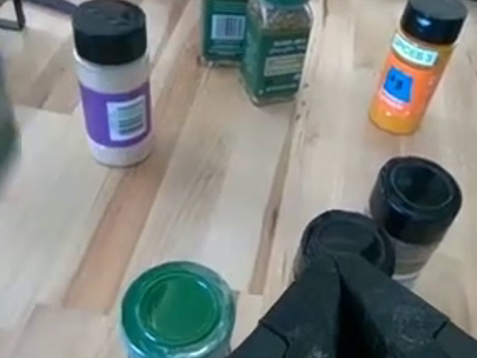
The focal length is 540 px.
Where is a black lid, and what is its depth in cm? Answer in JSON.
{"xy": [105, 17], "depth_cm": 33.0}
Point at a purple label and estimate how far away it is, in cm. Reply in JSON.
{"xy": [117, 114], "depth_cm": 36.1}
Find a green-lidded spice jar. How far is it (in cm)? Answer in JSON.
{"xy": [177, 317], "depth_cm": 21.0}
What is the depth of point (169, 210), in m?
0.379
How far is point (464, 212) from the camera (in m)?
0.419
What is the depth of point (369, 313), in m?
0.077
